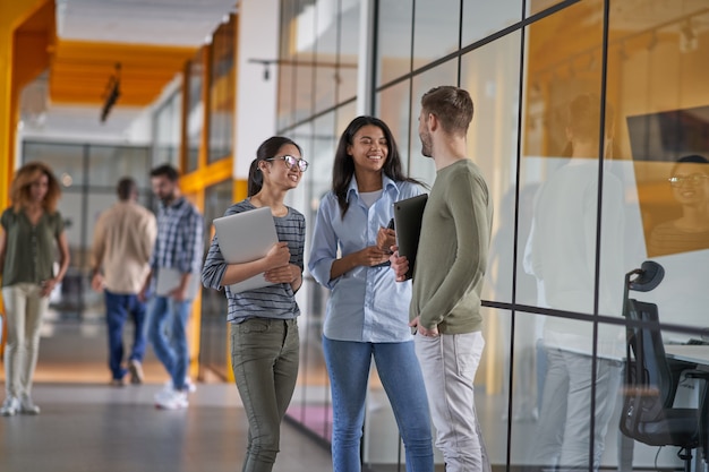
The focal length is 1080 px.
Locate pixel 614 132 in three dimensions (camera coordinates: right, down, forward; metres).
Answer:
(0.91, -0.36, 3.78)

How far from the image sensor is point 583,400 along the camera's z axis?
3869 mm

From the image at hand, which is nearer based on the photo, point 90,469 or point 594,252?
point 594,252

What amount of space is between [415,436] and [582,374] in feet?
2.32

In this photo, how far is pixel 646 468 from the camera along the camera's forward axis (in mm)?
3955

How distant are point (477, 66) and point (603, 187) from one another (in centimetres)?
134

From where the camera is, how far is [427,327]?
3.57 meters

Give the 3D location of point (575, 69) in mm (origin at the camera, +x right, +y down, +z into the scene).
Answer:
(855, -643, 4152)

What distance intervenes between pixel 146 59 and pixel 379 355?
10568 millimetres

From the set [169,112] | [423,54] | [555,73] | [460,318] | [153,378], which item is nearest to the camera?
[460,318]

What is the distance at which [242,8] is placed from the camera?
10.6 m

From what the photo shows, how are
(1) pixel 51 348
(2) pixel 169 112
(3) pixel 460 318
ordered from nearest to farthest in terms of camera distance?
(3) pixel 460 318
(1) pixel 51 348
(2) pixel 169 112

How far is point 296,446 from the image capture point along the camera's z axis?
6.97 meters

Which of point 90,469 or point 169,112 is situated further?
point 169,112

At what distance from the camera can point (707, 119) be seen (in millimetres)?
4199

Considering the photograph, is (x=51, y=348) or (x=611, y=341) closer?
(x=611, y=341)

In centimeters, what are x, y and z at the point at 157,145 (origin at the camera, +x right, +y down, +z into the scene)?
(-398, -183, 2175)

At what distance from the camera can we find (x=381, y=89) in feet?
20.2

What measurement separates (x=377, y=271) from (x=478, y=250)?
39.0 inches

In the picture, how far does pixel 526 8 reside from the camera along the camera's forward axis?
14.3 ft

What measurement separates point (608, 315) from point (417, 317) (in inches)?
25.6

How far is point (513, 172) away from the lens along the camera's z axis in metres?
4.43

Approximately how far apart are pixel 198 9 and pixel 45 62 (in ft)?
18.2
